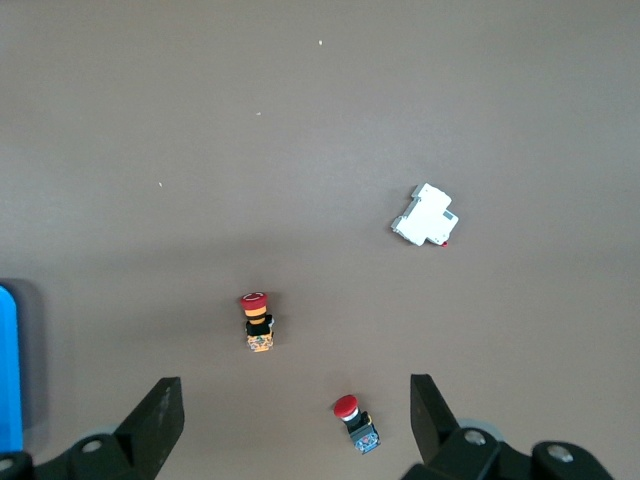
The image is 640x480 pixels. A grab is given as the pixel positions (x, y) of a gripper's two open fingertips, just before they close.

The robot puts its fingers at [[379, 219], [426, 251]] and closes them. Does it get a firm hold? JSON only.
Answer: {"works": true}

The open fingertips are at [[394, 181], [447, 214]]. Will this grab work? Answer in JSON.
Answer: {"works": false, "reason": "finger_hits_object"}

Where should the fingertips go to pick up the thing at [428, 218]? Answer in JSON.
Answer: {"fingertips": [[421, 247], [431, 183]]}

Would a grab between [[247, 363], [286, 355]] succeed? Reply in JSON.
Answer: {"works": false, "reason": "misses"}

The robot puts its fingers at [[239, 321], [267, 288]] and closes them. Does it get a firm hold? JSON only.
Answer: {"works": true}

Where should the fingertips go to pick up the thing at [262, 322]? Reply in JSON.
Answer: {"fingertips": [[240, 322], [280, 316]]}

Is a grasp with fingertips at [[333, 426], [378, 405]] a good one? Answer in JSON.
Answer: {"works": true}

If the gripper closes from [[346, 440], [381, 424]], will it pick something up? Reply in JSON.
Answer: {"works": true}

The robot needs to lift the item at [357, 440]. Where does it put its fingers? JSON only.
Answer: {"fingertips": [[341, 430], [374, 409]]}

